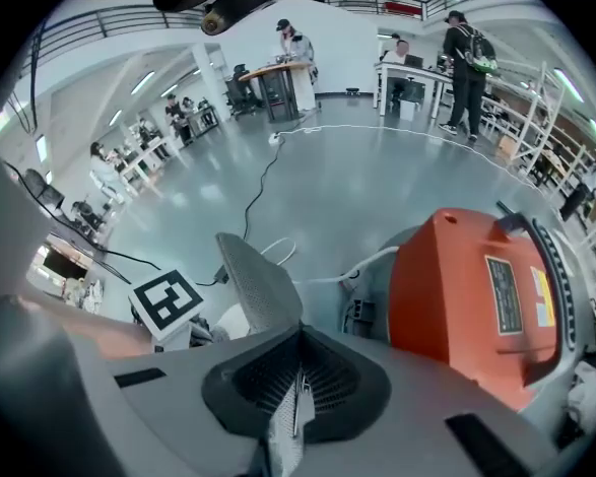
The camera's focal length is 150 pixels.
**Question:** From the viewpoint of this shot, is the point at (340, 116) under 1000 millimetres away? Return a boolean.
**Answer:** False

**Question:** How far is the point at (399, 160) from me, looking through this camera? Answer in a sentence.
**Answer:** Relative to the camera, the point at (399, 160) sits at a depth of 958 millimetres.

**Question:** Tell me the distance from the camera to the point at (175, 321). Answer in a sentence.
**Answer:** From the look of it, the point at (175, 321) is 106 millimetres from the camera.

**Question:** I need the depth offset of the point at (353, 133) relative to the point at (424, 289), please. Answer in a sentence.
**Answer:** The depth gap between the point at (424, 289) and the farther point at (353, 133) is 1250 millimetres.

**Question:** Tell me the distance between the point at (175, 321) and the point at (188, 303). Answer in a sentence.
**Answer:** The straight-line distance between the point at (175, 321) and the point at (188, 303) is 22 millimetres.

